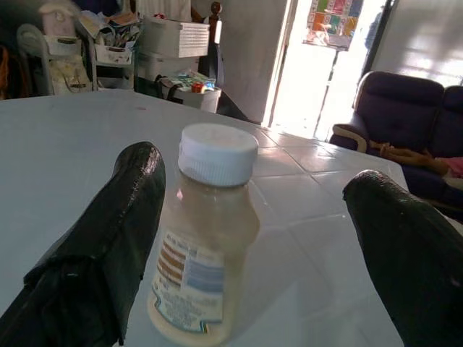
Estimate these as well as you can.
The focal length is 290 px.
Q1. Give the 3D coordinates of the bottle relative to the camera origin, in centimetres, with the axis convention x right, y down, z forward.
A1. (-1.2, 3.1, 14.9)

